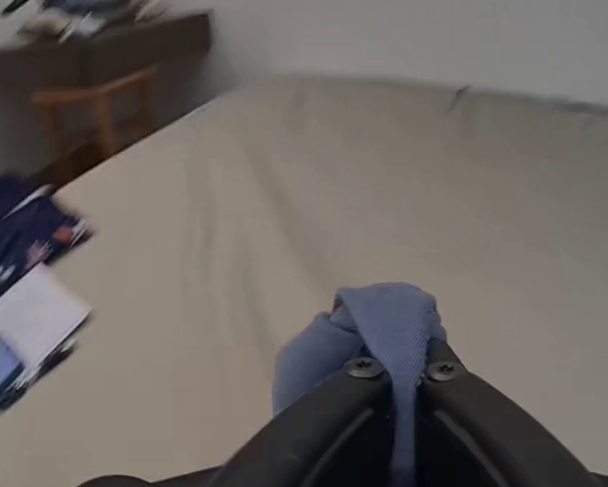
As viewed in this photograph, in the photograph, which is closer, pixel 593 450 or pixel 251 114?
pixel 593 450

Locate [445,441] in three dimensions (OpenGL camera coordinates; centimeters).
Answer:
(2.7, -4.3, -7.9)

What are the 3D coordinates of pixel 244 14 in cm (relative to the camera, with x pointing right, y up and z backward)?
(-24.4, 78.4, -131.2)

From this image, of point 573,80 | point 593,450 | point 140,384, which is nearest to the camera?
point 593,450

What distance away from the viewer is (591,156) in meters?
0.736

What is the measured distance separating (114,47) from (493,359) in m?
1.224

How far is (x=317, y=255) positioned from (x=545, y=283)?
30.6cm

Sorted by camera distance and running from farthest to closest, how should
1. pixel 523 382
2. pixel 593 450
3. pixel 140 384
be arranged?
1. pixel 140 384
2. pixel 523 382
3. pixel 593 450

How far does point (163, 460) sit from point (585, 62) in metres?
1.304

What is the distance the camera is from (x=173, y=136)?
37.95 inches

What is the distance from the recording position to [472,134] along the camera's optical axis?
86.8cm

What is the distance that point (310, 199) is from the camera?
690mm

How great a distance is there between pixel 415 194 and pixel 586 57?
0.785 meters

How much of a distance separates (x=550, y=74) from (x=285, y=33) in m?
0.883

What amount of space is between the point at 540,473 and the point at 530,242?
1.853 feet

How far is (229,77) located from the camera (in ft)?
4.874

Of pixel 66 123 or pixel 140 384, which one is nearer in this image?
pixel 140 384

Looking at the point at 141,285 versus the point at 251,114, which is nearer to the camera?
the point at 141,285

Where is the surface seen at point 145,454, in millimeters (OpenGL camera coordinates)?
(-157, -201, -356)

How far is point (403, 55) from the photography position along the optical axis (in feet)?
3.789

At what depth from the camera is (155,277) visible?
1.833ft

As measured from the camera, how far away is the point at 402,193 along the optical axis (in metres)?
0.684

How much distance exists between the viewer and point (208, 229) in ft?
2.099
